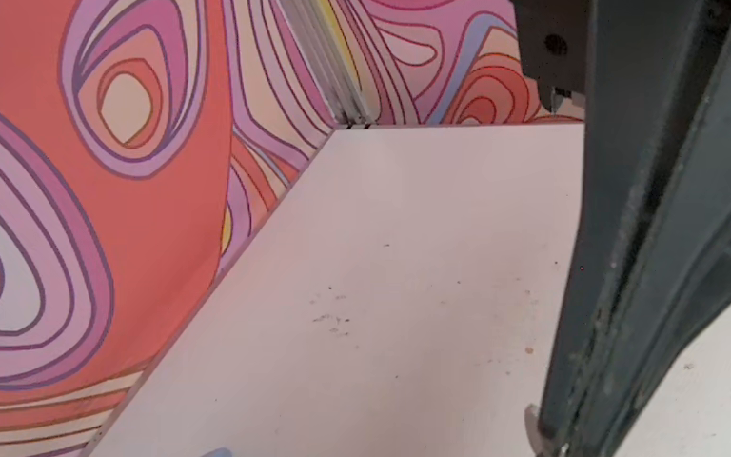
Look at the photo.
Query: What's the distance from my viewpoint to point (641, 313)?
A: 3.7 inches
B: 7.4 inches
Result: A: 3.7 inches
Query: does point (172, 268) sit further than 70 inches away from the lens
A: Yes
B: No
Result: B: No
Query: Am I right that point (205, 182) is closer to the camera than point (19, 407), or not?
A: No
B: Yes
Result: A: No
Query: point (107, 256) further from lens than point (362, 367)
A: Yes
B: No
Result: A: Yes
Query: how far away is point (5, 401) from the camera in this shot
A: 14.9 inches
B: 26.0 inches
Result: B: 26.0 inches
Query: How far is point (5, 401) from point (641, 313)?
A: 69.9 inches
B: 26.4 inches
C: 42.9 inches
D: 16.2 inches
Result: B: 26.4 inches
